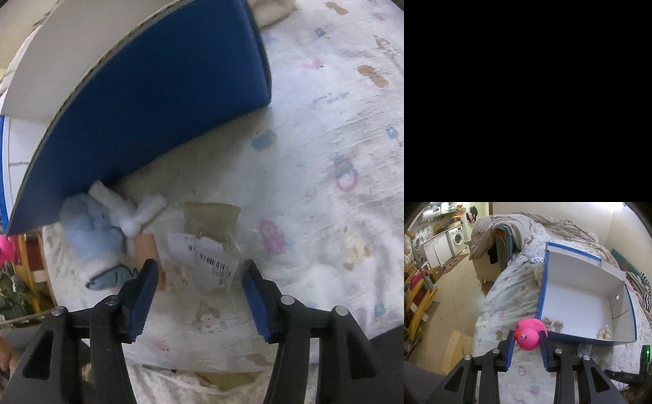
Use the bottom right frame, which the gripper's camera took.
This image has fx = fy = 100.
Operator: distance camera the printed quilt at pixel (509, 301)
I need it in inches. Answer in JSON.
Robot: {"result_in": 12.6}
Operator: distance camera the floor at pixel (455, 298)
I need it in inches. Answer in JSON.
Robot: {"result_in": 37.4}
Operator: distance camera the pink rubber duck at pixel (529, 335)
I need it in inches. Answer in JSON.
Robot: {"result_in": 4.2}
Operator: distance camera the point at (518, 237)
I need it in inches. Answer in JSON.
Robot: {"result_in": 17.8}
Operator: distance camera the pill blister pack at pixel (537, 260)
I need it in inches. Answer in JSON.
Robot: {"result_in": 19.9}
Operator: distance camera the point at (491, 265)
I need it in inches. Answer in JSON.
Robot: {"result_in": 30.6}
